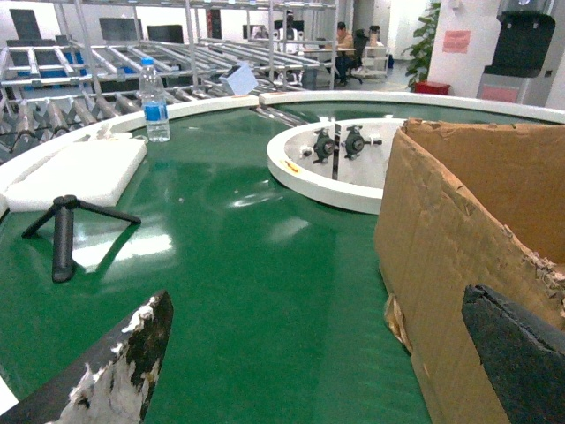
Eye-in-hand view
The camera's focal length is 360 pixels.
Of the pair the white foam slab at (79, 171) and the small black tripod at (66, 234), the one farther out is the white foam slab.
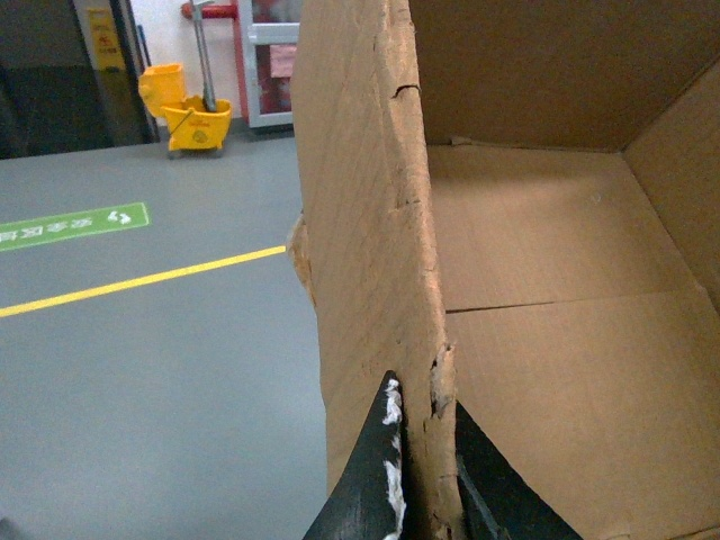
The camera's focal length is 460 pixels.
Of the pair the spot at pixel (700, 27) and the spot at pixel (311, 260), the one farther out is the spot at pixel (700, 27).
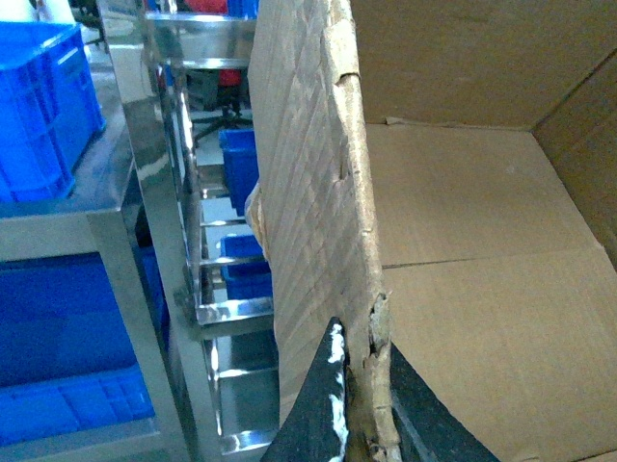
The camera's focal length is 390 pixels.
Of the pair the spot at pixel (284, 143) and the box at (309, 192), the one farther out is the spot at pixel (284, 143).
